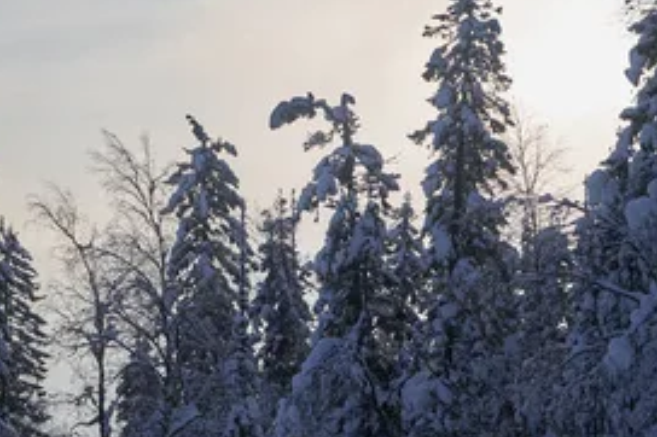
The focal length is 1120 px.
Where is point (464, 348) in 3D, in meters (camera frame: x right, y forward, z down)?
(2.96, 24.53, 2.85)

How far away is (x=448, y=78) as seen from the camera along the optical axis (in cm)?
2560

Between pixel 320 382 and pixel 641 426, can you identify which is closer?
pixel 641 426

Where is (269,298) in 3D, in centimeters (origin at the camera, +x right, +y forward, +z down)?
(-167, 3151, 225)

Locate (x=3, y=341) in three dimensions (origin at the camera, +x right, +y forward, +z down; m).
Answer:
(-8.58, 28.90, 3.23)

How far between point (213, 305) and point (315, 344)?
374cm

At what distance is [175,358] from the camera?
1007 inches

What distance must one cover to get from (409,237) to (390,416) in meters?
4.00

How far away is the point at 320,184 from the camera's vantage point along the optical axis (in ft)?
76.9

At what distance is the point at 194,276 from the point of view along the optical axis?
26.7 m

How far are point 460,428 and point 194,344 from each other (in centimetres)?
682

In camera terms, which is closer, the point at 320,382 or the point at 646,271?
the point at 646,271

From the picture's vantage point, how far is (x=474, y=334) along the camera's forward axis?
24.6 meters

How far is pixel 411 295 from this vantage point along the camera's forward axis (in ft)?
82.5

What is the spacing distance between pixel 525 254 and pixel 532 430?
190 inches

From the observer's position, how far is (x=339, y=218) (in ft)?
78.6

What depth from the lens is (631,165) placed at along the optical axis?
19502mm

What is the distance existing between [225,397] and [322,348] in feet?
16.6

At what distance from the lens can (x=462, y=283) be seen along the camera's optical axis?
24.2 metres

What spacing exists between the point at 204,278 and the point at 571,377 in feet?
32.8

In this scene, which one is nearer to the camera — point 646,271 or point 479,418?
point 646,271
